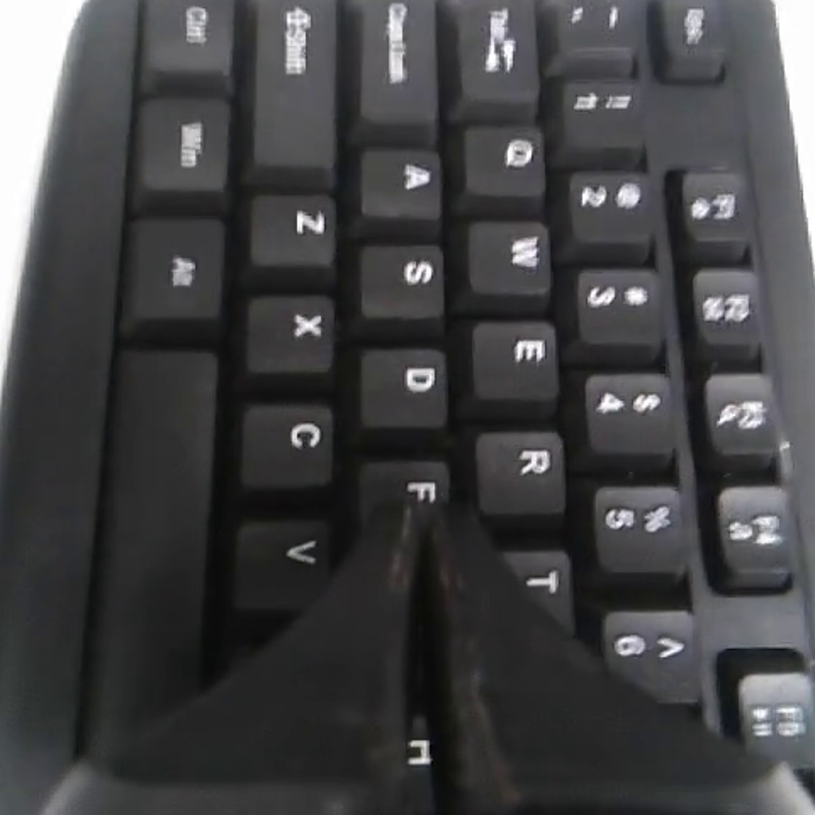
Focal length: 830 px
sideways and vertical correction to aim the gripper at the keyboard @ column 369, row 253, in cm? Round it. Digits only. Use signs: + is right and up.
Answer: (-1, 4)
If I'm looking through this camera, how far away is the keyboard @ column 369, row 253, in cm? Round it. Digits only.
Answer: 15
